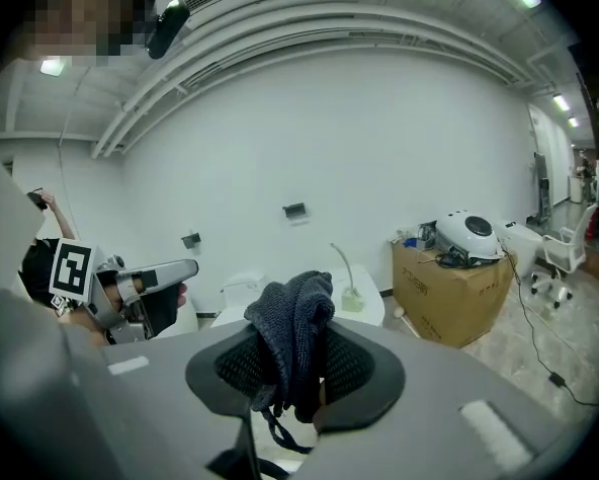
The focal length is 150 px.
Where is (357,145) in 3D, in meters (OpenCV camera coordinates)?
(0.496, -0.803, 1.132)

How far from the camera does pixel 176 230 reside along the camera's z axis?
150.1cm

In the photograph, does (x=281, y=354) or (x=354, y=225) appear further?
(x=354, y=225)

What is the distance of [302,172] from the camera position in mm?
1239

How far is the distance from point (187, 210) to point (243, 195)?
2.300ft

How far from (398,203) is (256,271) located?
1.431 m

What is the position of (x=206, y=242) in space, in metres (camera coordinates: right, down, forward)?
(-1.000, 0.028, 1.498)

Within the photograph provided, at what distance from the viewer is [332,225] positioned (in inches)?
52.89

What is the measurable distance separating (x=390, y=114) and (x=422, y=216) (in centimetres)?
98.3

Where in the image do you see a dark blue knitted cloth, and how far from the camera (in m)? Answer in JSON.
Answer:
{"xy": [294, 315], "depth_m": 0.088}

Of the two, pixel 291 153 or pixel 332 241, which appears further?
pixel 332 241

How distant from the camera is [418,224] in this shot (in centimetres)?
125.9

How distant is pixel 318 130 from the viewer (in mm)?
1128

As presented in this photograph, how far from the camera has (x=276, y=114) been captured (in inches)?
43.85

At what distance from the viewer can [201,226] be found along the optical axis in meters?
1.451

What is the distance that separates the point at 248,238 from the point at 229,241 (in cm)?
22.1

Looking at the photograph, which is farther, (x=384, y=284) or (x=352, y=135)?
(x=384, y=284)

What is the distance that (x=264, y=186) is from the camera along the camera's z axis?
129.8 centimetres
